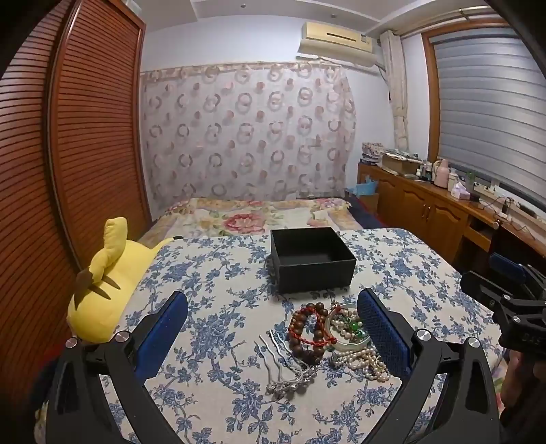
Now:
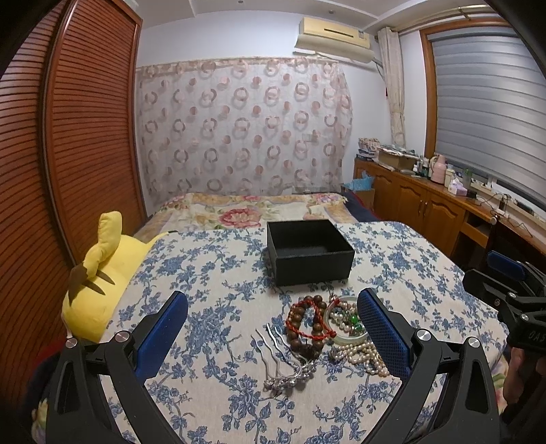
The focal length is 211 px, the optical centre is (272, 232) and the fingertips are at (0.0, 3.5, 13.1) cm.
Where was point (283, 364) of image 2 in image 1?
[285, 369]
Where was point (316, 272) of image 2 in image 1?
[318, 280]
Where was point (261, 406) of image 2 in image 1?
[263, 409]
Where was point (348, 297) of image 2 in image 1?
[349, 305]
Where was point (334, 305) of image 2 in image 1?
[335, 313]
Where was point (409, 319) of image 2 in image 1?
[409, 322]
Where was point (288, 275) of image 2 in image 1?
[291, 282]
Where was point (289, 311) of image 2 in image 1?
[291, 318]
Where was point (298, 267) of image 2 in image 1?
[301, 275]
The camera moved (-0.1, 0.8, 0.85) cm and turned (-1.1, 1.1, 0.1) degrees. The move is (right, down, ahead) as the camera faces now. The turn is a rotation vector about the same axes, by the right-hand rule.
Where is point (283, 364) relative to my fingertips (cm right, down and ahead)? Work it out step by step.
In image 1: (285, 369)
Lens distortion: too large to triangulate
Depth: about 20.6 cm
Right of the camera: about 1.2 cm
Down from the camera: about 15.1 cm
From the fingertips = (right, down, depth) - fingertips = (1.2, 15.1, 20.6) - (0.0, 3.5, 13.1) = (1.2, 11.6, 7.5) cm
Between the fingers? no
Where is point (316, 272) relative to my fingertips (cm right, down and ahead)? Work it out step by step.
In image 1: (318, 280)
Lens distortion: small
With the camera's turn undone = (318, 280) rotated by (1.1, -1.1, -0.1) degrees = (314, 275)
Parallax in y = 275 - 272 = 3 px, too small to triangulate
Depth: about 32.3 cm
Right of the camera: about 6.8 cm
Down from the camera: about 6.3 cm
From the fingertips = (right, down, depth) - fingertips = (6.8, 6.3, 32.3) - (0.0, 3.5, 13.1) = (6.8, 2.8, 19.2) cm
Between the fingers? no
